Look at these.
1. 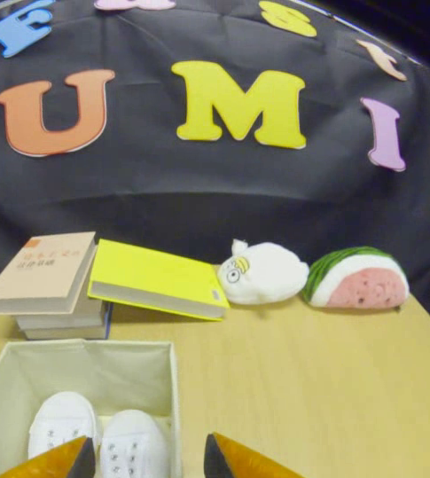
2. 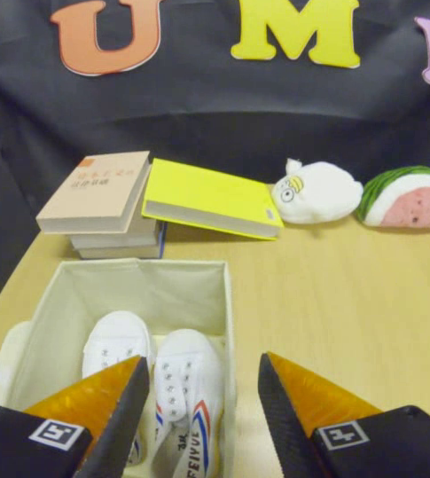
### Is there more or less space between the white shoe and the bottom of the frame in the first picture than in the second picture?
less

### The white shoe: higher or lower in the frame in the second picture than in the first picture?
higher

